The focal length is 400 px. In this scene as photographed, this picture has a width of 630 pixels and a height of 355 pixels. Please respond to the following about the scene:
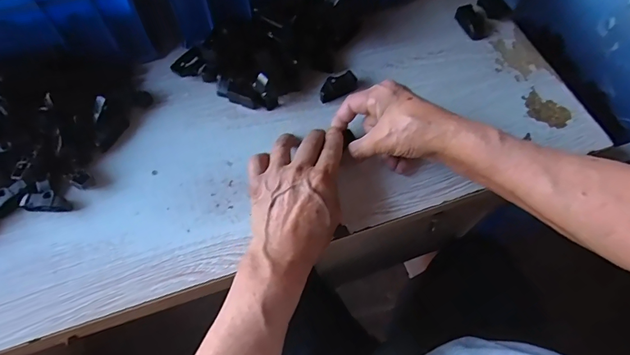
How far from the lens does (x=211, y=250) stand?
406 millimetres

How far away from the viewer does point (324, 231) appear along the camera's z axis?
37.3 cm

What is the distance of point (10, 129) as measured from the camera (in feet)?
1.373

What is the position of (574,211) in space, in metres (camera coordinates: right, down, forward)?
(0.207, 0.027, 0.318)

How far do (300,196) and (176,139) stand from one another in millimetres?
186

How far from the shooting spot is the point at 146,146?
46.0cm

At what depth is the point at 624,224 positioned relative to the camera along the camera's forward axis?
0.985 ft

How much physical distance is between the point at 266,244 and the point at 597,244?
0.275 metres

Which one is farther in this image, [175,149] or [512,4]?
[512,4]

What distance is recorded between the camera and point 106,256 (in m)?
0.401

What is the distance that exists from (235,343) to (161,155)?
0.239 meters

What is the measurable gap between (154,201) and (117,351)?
78.6 cm

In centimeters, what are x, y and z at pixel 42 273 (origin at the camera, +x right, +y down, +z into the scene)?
(-26.6, 9.4, 39.0)

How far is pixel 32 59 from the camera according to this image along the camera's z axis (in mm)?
443

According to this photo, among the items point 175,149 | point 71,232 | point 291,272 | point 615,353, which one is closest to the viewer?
point 291,272

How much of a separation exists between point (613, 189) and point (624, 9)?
2.025 feet

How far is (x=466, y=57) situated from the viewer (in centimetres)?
51.8

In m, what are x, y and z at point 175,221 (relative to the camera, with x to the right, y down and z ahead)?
(-0.146, 0.046, 0.418)

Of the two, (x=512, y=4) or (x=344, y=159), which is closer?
(x=344, y=159)

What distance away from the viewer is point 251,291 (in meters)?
0.337

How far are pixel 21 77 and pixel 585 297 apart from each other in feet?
3.131

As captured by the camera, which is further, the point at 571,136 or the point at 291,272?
the point at 571,136

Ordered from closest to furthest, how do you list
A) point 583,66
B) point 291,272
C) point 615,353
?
point 291,272
point 615,353
point 583,66
